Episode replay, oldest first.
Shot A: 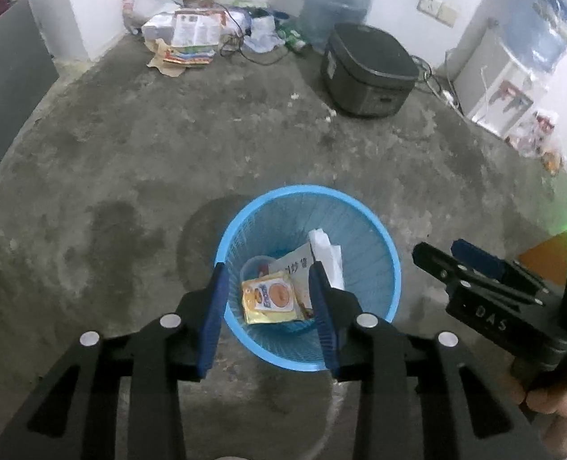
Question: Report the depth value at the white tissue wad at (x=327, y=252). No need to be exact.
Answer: It's roughly 44 centimeters from the lens.

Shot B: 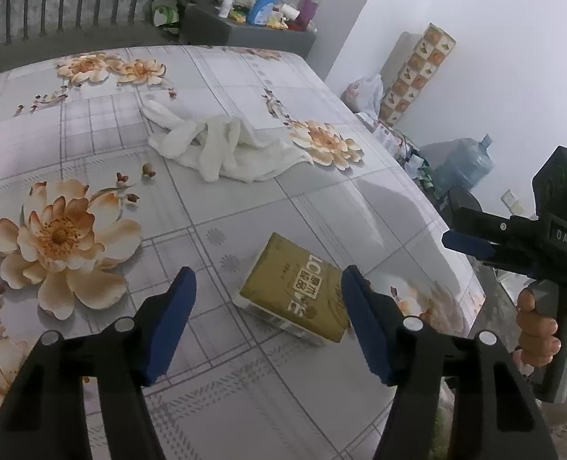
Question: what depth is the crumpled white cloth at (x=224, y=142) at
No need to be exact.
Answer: The camera is 24 centimeters from the crumpled white cloth at (x=224, y=142).

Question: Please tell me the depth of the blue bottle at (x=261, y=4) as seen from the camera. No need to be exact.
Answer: That's 79 centimeters.

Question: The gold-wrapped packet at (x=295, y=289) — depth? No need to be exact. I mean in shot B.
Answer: The depth is 17 centimeters.

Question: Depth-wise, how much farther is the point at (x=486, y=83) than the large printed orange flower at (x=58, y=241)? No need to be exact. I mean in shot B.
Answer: I'd say 96 centimeters.

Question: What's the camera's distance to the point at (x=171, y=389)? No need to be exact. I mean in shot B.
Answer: Looks like 13 centimeters.

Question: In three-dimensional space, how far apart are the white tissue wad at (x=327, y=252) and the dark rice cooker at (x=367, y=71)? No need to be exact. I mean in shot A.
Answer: Close to 46 centimeters.

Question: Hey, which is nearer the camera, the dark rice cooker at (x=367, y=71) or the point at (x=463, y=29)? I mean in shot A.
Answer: The dark rice cooker at (x=367, y=71) is in front.

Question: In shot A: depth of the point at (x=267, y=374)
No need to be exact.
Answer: About 49 centimeters.

